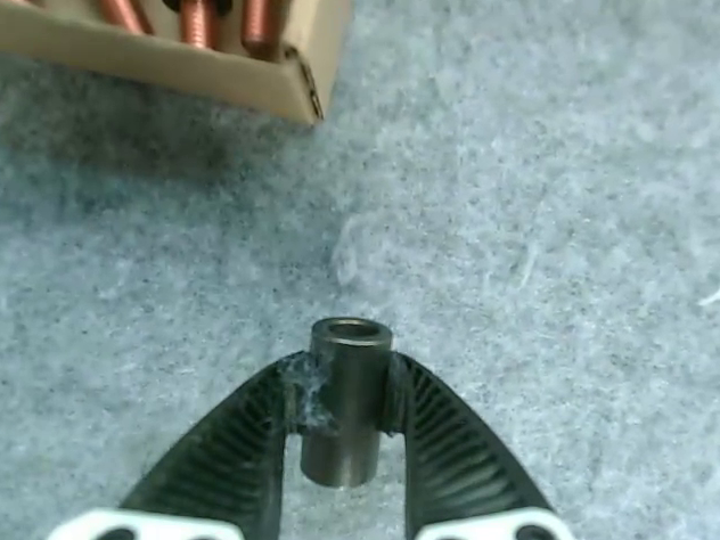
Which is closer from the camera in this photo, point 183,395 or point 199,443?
point 199,443

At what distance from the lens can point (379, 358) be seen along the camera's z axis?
112 mm

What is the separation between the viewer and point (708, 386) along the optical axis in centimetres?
15.5

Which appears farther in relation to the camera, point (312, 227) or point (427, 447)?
point (312, 227)

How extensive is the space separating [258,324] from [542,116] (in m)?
0.10

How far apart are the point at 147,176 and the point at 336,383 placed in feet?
0.29

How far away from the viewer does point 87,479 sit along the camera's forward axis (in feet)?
0.51

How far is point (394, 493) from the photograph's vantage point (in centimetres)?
15.7

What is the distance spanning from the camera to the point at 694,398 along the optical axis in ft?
0.51

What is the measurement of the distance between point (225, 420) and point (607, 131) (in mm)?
132

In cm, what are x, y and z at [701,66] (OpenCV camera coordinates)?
(10.1, -6.1, 15.0)

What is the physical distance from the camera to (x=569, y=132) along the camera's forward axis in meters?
0.15

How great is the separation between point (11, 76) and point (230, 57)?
0.09 metres

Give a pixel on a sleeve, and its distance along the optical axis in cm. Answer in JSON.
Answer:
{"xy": [351, 408], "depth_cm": 11.1}

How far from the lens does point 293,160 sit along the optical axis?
152 millimetres

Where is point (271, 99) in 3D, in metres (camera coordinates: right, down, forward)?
(-0.022, -0.043, 0.132)

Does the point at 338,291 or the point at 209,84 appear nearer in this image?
the point at 209,84

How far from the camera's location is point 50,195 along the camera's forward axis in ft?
0.50
